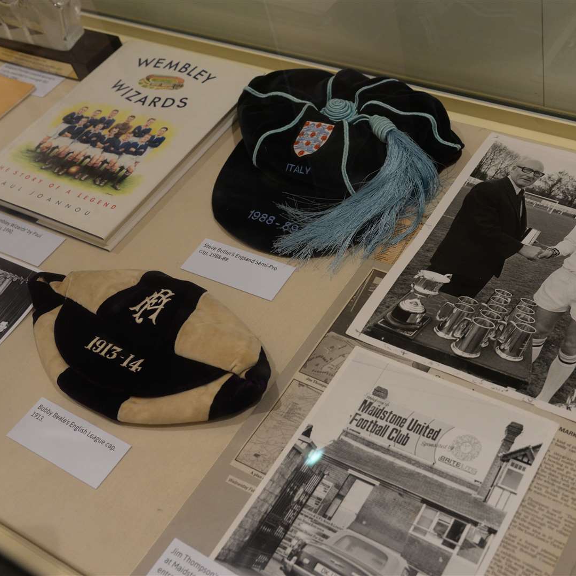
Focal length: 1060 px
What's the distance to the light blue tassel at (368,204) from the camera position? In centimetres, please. The light blue tassel at (368,204) sits about 85.7 centimetres away.
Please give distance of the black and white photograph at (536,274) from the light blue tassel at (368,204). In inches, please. About 5.9 inches, straight-line.
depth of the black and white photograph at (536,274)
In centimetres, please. It's about 80.3 centimetres away.
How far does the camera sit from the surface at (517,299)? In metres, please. Estimated at 0.791 metres.
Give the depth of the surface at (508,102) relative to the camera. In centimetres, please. The surface at (508,102) sits about 94.2 centimetres away.
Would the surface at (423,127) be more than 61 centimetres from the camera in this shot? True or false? true
